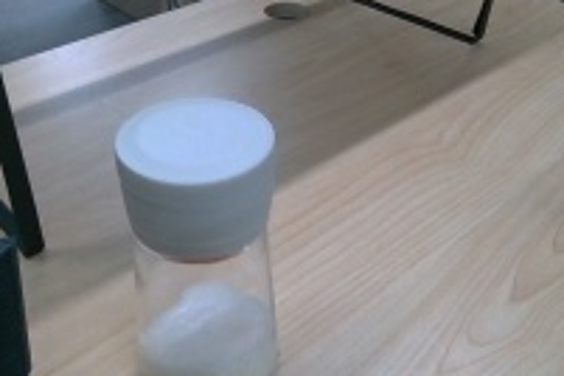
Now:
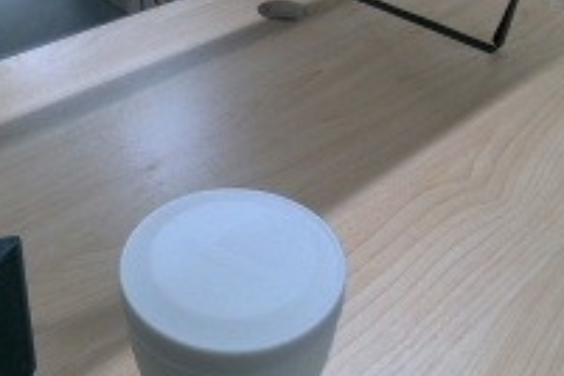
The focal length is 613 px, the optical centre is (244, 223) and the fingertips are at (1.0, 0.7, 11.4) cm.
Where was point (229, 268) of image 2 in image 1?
[188, 139]
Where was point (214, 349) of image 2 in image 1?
[182, 183]
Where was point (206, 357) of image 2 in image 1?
[176, 190]
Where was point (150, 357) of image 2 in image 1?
[137, 200]
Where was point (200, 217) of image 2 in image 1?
[175, 113]
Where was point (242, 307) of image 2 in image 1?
[194, 160]
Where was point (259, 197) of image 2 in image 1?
[221, 102]
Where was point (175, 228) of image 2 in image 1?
[156, 118]
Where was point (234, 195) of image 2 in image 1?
[201, 101]
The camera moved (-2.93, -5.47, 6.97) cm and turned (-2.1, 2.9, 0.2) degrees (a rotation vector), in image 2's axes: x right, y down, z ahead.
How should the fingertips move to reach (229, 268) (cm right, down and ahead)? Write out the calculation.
Same point in image 1: (188, 139)
Lens distortion: small
Corrected for the turn = (188, 139) rotated by (2.1, -2.9, -0.2) degrees = (156, 116)
Disparity in y = 116 - 268 = -152 px
Pixels from centre = 116 - 223 = -107 px
Depth = (focal length × move down - pixels from centre × move ahead) / disparity = (613 × (-5.47) - (-107) × 6.97) / (-152) = (-3353.11 - (-745.79)) / (-152) = -2607.32 / (-152) = 17.2 cm
Right of the camera = (x - centre x) × depth / focal length = (229 - 244) × 17.2 / 613 = -0.4 cm
Down from the camera = (y - centre y) × depth / focal length = (268 - 223) × 17.2 / 613 = 1.3 cm
From the fingertips = (right, down, depth) - fingertips = (-0.4, 1.3, 17.2) - (1.0, 0.7, 11.4) = (-1.4, 0.6, 5.8) cm
Between the fingers? no
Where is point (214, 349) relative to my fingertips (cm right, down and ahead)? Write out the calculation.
Same point in image 1: (182, 183)
Lens distortion: small
Corrected for the turn = (182, 183) rotated by (2.1, -2.9, -0.2) degrees = (150, 160)
Disparity in y = 160 - 349 = -189 px
Pixels from centre = 160 - 223 = -63 px
Depth = (focal length × move down - pixels from centre × move ahead) / disparity = (613 × (-5.47) - (-63) × 6.97) / (-189) = (-3353.11 - (-439.11)) / (-189) = -2914 / (-189) = 15.4 cm
Right of the camera = (x - centre x) × depth / focal length = (214 - 244) × 15.4 / 613 = -0.8 cm
Down from the camera = (y - centre y) × depth / focal length = (349 - 223) × 15.4 / 613 = 3.2 cm
From the fingertips = (right, down, depth) - fingertips = (-0.8, 3.2, 15.4) - (1.0, 0.7, 11.4) = (-1.8, 2.5, 4.0) cm
Between the fingers? no
